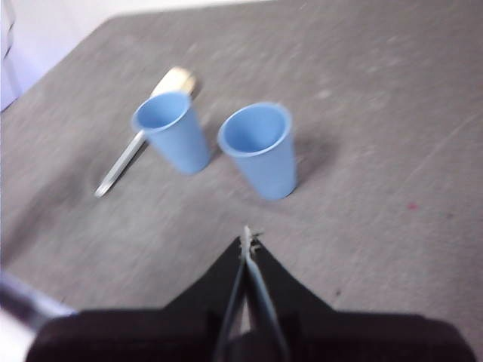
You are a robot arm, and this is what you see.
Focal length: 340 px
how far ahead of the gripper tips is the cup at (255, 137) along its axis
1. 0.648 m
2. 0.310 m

2. 0.310 m

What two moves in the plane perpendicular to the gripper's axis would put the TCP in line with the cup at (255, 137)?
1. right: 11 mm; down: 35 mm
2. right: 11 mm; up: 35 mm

1. right: 11 mm; down: 35 mm

